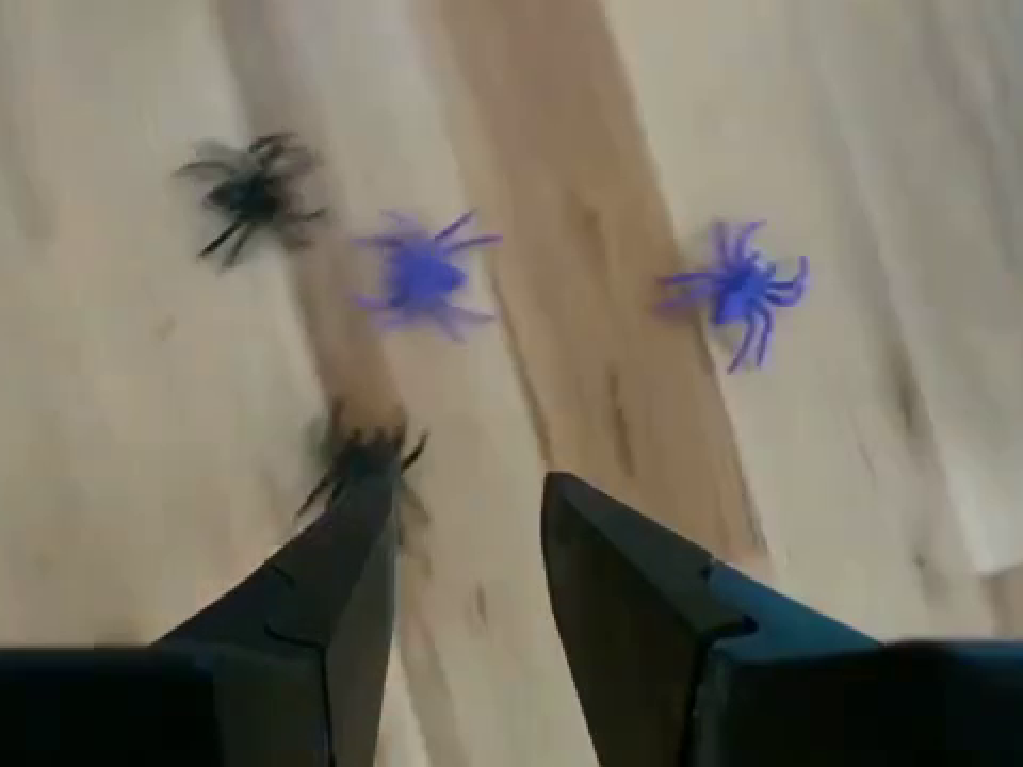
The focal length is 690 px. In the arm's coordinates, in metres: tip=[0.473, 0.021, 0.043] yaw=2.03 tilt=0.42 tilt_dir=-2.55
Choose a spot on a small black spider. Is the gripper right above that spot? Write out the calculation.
Small black spider: pixel (252, 194)
Going straight down, the gripper lands at: (471, 478)
Offset right in the image ≈ -0.051 m
Offset up in the image ≈ 0.066 m
Image right, in the arm's axes = (cos(yaw), sin(yaw)) = (cos(2.03), sin(2.03)) = (-0.443, 0.896)
Image up, in the arm's axes = (-sin(yaw), cos(yaw)) = (-0.896, -0.443)
Move = offset right · image right + offset up · image up = -0.051 · (-0.443, 0.896) + 0.066 · (-0.896, -0.443) = (-0.037, -0.075) m
Goal = tip + move = (0.473, 0.021) + (-0.037, -0.075) = (0.436, -0.054) m
Length of the move = √((-0.037)² + (-0.075)²) = 0.084 m
Lined up (within 0.02 m)? 0.084 ≥ 0.02, so no
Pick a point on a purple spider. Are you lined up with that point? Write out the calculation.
Purple spider: pixel (738, 284)
Going straight down, the gripper lands at: (471, 478)
Offset right in the image ≈ 0.062 m
Offset up in the image ≈ 0.045 m
Image right, in the arm's axes = (cos(yaw), sin(yaw)) = (cos(2.03), sin(2.03)) = (-0.443, 0.896)
Image up, in the arm's axes = (-sin(yaw), cos(yaw)) = (-0.896, -0.443)
Move = offset right · image right + offset up · image up = 0.062 · (-0.443, 0.896) + 0.045 · (-0.896, -0.443) = (-0.068, 0.036) m
Goal = tip + move = (0.473, 0.021) + (-0.068, 0.036) = (0.405, 0.057) m
Length of the move = √((-0.068)² + 0.036²) = 0.077 m
Lined up (within 0.02 m)? 0.077 ≥ 0.02, so no
